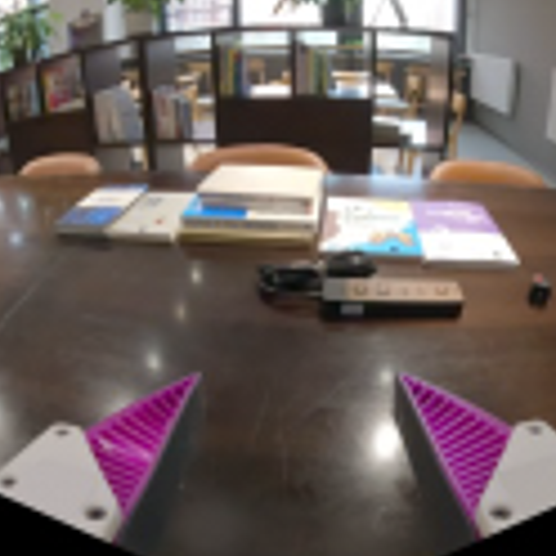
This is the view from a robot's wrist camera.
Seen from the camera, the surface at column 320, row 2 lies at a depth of 155 cm.
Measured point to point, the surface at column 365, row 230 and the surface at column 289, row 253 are 16 cm apart.
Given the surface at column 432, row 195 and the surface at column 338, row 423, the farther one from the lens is the surface at column 432, row 195.
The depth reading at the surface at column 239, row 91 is 181 cm.
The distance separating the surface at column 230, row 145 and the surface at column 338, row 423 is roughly 171 cm.
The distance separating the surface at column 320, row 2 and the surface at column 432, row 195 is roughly 128 cm.
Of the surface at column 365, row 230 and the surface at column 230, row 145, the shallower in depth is the surface at column 365, row 230.
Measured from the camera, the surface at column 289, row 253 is 73 cm away.
